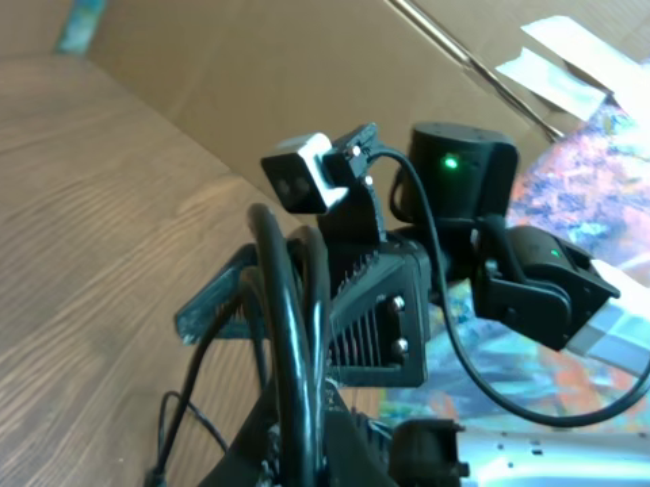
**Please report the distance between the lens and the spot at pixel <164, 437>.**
Around 42.4 cm.

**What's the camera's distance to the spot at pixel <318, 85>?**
Around 81.3 cm.

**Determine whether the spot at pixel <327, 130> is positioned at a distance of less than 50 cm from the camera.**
No.

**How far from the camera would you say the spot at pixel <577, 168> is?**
Around 82.6 cm.

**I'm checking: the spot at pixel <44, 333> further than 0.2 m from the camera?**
Yes.

